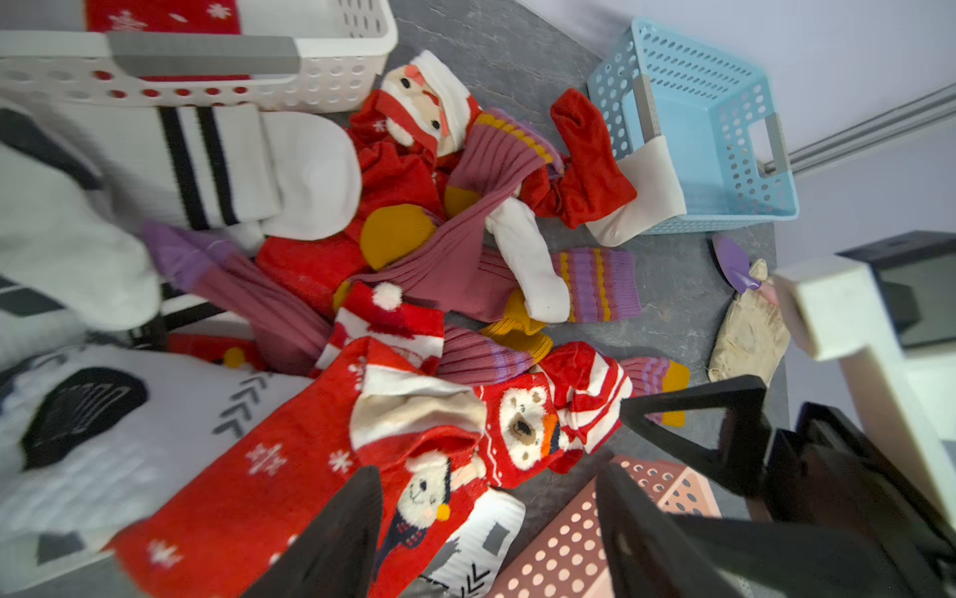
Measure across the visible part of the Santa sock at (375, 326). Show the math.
Physical size: about 7.7 cm
Endpoints: (334, 325), (443, 329)
Size in pixels = sqrt((443 - 334)^2 + (329 - 325)^2) = 109 px
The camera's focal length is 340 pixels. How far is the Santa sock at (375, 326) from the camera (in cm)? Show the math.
Distance from the camera = focal length * physical size / size in pixels = 340 * 7.7 / 109 = 24.0 cm
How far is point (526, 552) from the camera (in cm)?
28.8
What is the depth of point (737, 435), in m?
0.18
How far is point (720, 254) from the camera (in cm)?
49.1
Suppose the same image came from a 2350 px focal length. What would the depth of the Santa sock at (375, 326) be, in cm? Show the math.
Distance from the camera = focal length * physical size / size in pixels = 2350 * 7.7 / 109 = 166.0 cm
